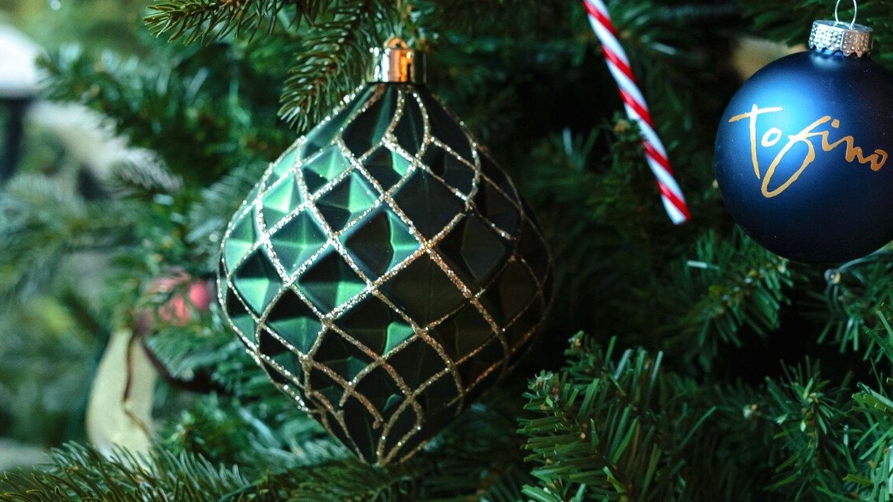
I want to know how far the blue ball ornament seen at (825, 150) is from the camera.
[A] 62cm
[B] 39cm
Answer:
B
Assess if the spot at (195, 249) is at a larger distance from the camera than the spot at (245, 246).
[A] Yes
[B] No
Answer:
A
I need to know: is the green diamond ornament seen at (385, 268) over 90cm from the camera?
[A] Yes
[B] No
Answer:
B
Camera distance of the spot at (325, 74)?
[A] 20cm
[B] 45cm
Answer:
B
Quick one: depth of the spot at (260, 284)?
[A] 15cm
[B] 43cm
[C] 25cm
Answer:
B
Calculate the distance from the blue ball ornament seen at (825, 150) to the green diamond ornament seen at (385, 268).
[A] 15cm
[B] 47cm
[C] 27cm
[D] 9cm
Answer:
A
